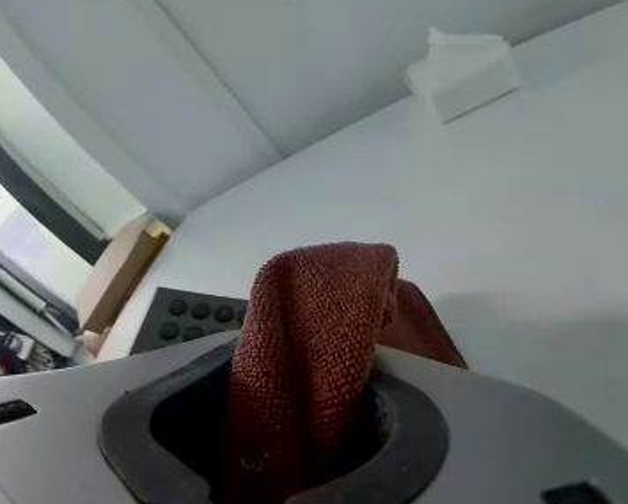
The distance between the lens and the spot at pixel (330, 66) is 36.9 centimeters.
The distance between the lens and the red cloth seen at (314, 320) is 7.8 centimeters.
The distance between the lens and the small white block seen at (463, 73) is 21.0 centimeters.
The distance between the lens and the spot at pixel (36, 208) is 91.7 centimeters.
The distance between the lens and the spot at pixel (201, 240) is 44.0 centimeters.
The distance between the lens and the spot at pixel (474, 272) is 15.8 centimeters.
